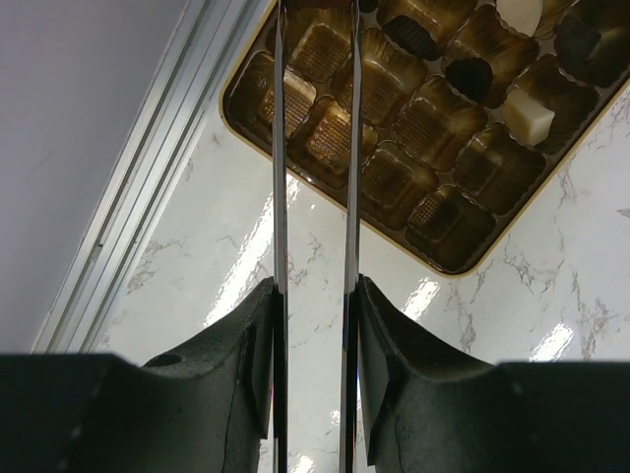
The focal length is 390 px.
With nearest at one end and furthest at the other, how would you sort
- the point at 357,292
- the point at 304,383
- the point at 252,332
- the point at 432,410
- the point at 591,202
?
the point at 432,410, the point at 252,332, the point at 357,292, the point at 591,202, the point at 304,383

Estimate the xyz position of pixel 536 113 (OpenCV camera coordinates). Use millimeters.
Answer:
(125, -72, 222)

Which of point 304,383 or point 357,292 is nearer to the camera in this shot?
point 357,292

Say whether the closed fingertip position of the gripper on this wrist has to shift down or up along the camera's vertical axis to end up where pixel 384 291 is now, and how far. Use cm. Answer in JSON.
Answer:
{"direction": "down", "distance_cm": 2.2}

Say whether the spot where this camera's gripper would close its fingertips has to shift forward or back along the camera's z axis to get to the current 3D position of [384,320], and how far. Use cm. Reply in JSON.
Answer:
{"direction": "back", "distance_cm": 5.0}

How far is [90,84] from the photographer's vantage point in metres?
0.236

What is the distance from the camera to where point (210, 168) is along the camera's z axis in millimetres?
282

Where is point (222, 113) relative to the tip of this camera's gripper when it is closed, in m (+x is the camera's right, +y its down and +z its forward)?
(-0.053, -0.089, 0.068)

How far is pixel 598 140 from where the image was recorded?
26.4cm

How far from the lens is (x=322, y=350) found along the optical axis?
1.017 feet

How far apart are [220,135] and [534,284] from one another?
25.7cm

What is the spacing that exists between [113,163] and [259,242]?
5.72 inches

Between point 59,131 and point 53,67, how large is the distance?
4.4 cm

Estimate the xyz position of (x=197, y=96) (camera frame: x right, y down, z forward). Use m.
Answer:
(-0.091, -0.105, 0.284)

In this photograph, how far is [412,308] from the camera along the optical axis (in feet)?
0.979

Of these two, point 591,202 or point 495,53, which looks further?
point 591,202

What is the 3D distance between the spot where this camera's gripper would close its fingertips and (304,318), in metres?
0.162

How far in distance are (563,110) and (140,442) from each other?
10.19 inches

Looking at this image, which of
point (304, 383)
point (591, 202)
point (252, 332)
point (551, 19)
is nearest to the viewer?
point (252, 332)

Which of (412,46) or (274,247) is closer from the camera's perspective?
(412,46)

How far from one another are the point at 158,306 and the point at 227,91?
0.183 m

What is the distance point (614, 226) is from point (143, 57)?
36.0 centimetres

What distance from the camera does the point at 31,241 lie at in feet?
0.893

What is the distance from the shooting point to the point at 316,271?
29.5cm

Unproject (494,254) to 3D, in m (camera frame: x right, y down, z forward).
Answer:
(0.129, 0.012, 0.286)

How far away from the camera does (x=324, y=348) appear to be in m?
0.310

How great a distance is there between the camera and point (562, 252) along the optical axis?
28.3cm
